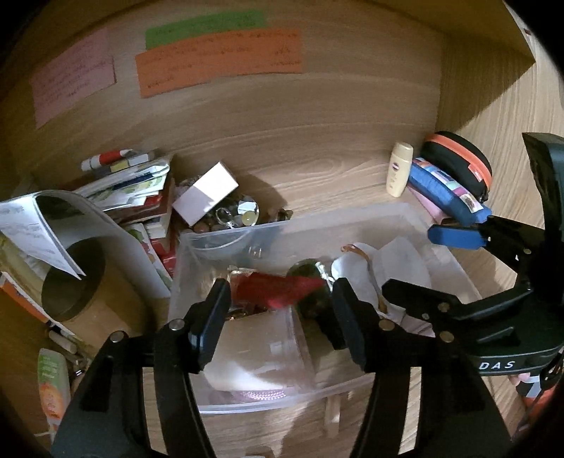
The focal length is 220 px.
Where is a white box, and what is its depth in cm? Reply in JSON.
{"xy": [204, 194], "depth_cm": 21.9}
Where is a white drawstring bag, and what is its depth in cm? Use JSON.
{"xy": [356, 268], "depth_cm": 17.6}
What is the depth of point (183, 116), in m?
0.220
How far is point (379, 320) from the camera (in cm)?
7.7
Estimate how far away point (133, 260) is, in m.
0.186
